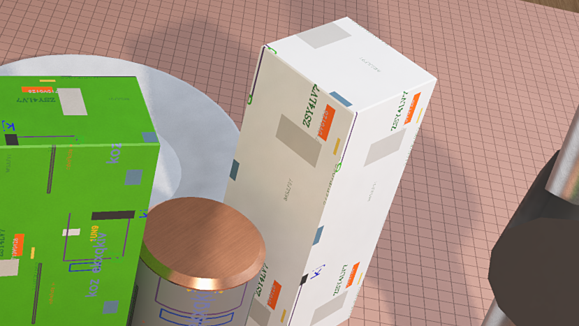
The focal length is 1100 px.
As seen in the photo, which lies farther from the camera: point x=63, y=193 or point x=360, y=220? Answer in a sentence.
Ranking point x=63, y=193 and point x=360, y=220 by depth, the farther comes out as point x=360, y=220.
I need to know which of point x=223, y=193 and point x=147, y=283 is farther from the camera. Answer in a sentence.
Between point x=223, y=193 and point x=147, y=283, the one lying at greater depth is point x=223, y=193.
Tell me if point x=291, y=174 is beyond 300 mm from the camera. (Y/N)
Y.
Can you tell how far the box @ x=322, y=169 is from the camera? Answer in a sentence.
Along the camera's viewing axis, the box @ x=322, y=169 is 603 mm out.
